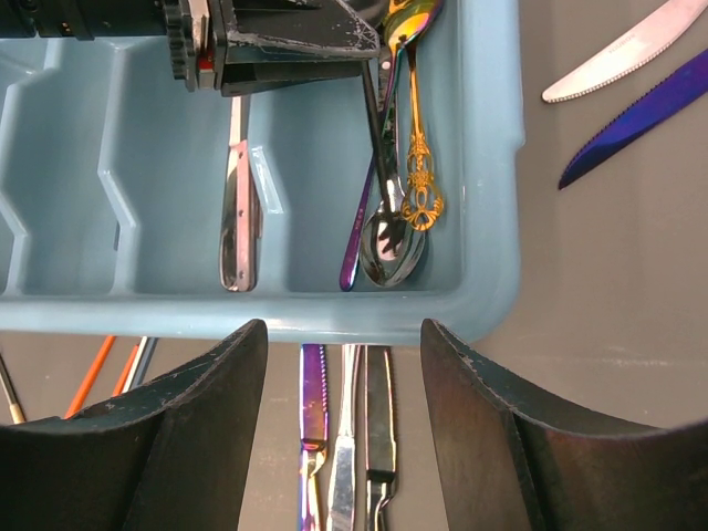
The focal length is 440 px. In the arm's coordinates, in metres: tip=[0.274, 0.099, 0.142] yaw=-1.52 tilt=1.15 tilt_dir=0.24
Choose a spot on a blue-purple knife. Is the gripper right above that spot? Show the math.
Blue-purple knife: pixel (687, 83)
Where the gripper would land: (380, 337)
Gap right in the image: about 0.154 m
Gap up in the image: about 0.142 m
Image right, in the arm's axes = (cos(yaw), sin(yaw)) = (cos(-1.52), sin(-1.52)) = (0.051, -0.999)
Image up, in the arm's axes = (-sin(yaw), cos(yaw)) = (0.999, 0.051)
Move = gap right * image right + gap up * image up = 0.154 * (0.051, -0.999) + 0.142 * (0.999, 0.051) = (0.150, -0.147) m
Target = tip + move = (0.274, 0.099) + (0.150, -0.147) = (0.424, -0.048) m
Distance to move = sqrt(0.150^2 + (-0.147)^2) = 0.210 m
Lined up (within 0.02 m)? 0.210 >= 0.02, so no
